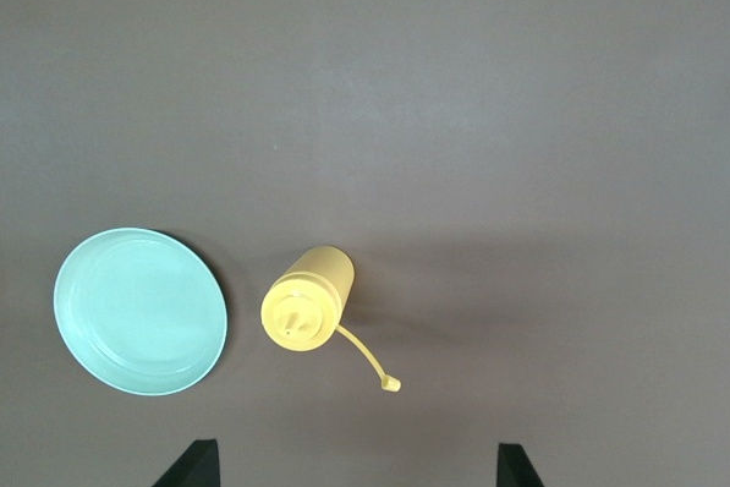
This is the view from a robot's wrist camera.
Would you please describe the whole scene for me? A light turquoise plate and a yellow squeeze bottle with a tethered cap sit on a plain grey-brown surface. The bottle casts a soft shadow to its right, and the dark tips of a gripper show at the bottom edge. The rest of the surface is mostly bare.
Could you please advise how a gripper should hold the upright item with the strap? Gently around its body, without squeezing hard.
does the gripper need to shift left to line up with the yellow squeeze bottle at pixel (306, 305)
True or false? true
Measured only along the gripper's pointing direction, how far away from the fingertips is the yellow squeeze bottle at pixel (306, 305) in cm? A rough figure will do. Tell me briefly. Roughly 21 centimeters.
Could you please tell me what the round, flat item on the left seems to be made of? It appears to be made of smooth, hard plastic.
